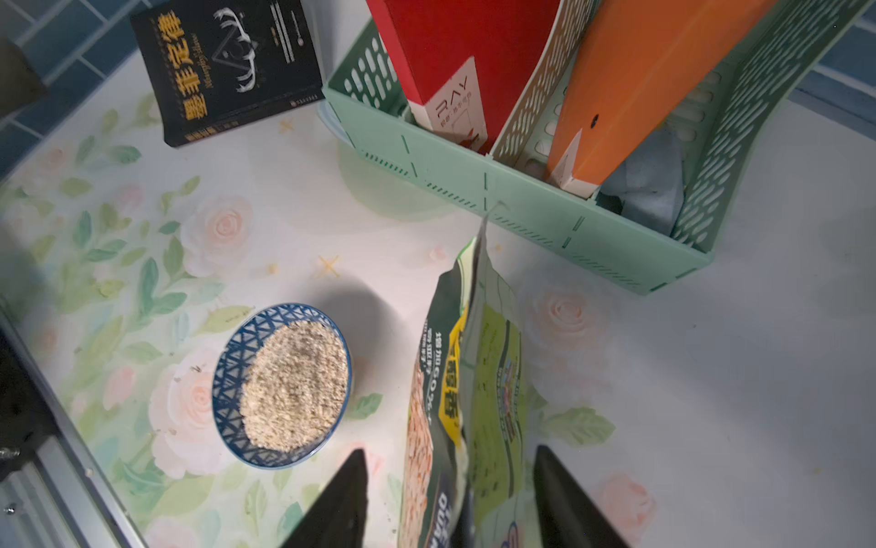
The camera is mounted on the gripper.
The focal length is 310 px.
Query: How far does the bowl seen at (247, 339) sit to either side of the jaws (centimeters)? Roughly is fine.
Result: 17 centimeters to the left
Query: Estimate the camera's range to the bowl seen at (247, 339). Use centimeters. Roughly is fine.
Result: 27 centimeters
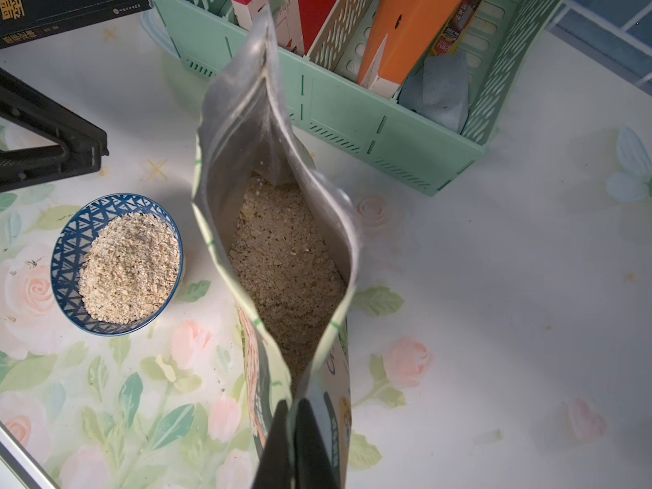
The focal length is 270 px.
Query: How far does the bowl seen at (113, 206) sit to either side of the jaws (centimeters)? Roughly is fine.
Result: 17 centimeters to the left
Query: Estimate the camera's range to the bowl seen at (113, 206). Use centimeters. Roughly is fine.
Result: 26 centimeters
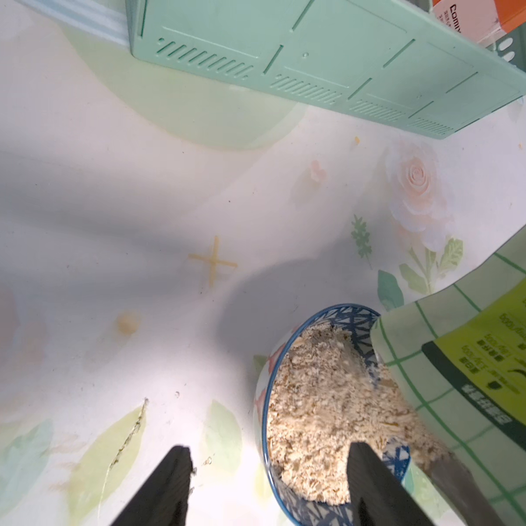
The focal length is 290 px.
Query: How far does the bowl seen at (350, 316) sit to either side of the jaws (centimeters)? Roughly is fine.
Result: 5 centimeters to the right
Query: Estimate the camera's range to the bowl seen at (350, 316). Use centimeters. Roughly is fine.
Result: 19 centimeters
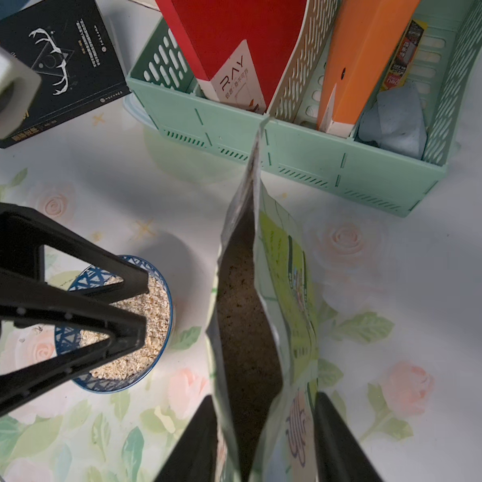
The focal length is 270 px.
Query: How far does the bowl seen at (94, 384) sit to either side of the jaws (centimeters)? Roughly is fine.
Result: 16 centimeters to the left
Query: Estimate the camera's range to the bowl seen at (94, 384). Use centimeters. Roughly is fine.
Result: 25 centimeters
